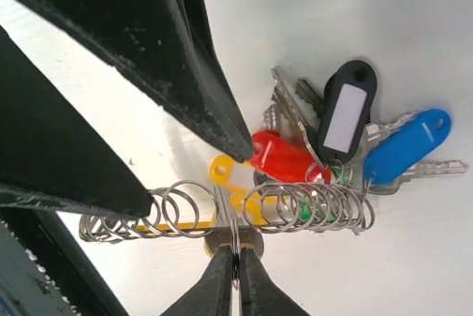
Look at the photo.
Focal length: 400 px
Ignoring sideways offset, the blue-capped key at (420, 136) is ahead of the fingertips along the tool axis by 7.1 centimeters.
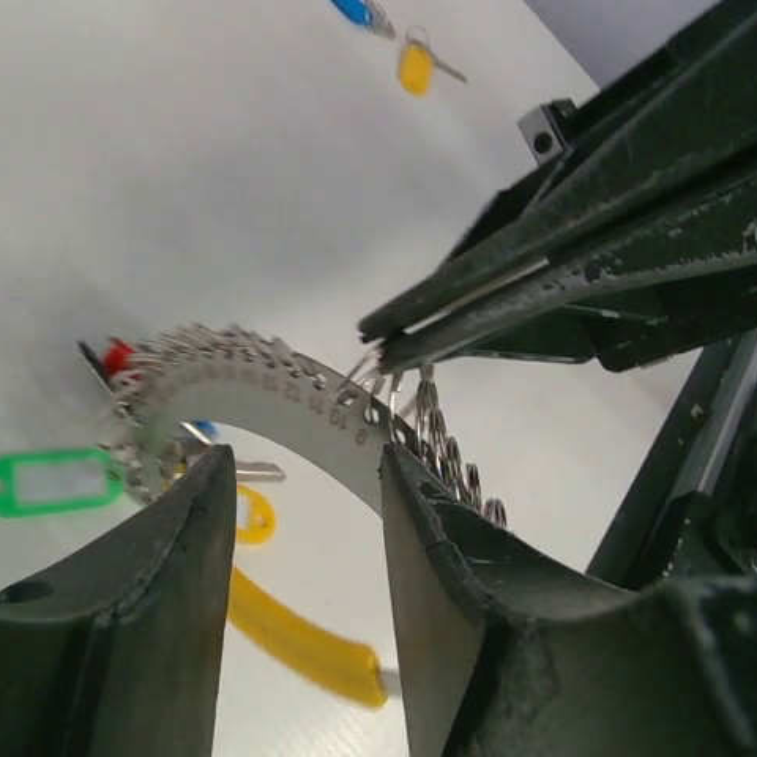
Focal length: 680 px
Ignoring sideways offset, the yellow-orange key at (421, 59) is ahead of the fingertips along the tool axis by 41.6 centimeters.
